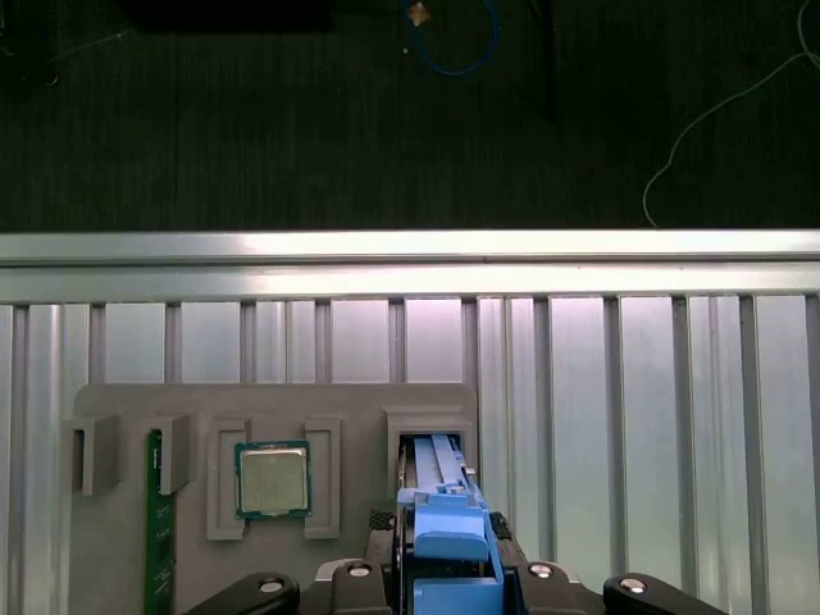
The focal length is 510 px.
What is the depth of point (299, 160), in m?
1.09
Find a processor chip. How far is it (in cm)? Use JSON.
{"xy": [272, 481], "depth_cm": 24.7}
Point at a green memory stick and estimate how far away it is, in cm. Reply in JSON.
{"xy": [160, 540], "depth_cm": 24.2}
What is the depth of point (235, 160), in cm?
107.9
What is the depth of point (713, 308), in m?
0.28
